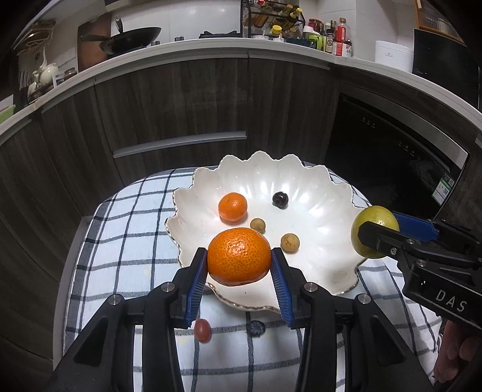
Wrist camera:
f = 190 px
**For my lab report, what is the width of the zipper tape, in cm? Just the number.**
Not visible

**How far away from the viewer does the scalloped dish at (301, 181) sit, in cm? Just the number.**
32.5

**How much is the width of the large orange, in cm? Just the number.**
3.9

